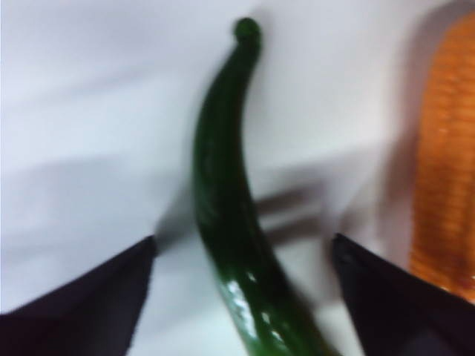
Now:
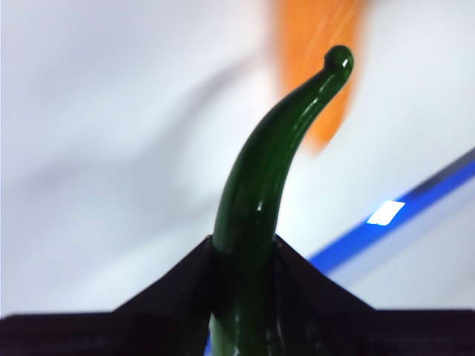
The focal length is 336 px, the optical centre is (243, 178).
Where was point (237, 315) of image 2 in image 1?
moved
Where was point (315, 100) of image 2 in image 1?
moved
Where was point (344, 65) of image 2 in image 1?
moved
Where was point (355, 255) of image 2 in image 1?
out of view
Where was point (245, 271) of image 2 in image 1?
moved
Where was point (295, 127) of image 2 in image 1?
moved
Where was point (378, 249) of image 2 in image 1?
out of view
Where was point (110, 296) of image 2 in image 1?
out of view
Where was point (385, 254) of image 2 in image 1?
out of view
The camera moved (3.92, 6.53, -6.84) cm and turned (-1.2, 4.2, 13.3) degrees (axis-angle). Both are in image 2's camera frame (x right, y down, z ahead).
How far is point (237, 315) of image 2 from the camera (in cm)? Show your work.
Match in image 1: it moved, so can't triangulate
Estimated depth ≈ 10.6 cm
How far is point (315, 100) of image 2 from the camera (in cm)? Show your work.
Match in image 1: it moved, so can't triangulate
Estimated depth ≈ 11.8 cm
